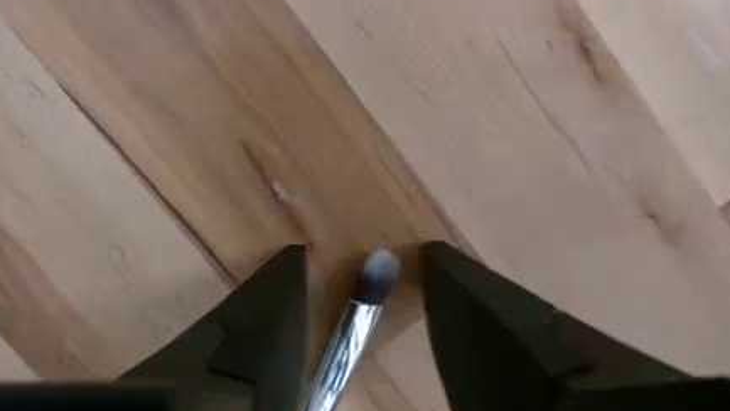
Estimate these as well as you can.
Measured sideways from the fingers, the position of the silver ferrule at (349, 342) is 0.5 cm left.
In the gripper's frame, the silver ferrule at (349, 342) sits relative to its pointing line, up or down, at 1.2 cm down.
